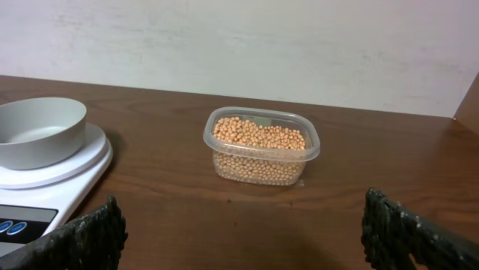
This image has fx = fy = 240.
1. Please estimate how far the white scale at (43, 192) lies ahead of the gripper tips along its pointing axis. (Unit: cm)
15.0 cm.
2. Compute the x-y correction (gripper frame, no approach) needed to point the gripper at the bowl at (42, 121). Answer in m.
Left 0.279 m; down 0.055 m.
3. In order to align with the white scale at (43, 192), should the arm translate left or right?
Left.
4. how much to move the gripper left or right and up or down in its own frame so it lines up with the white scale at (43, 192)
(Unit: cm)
Left 22.3 cm; down 10.5 cm.
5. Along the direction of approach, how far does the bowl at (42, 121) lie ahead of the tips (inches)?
9.6 in.
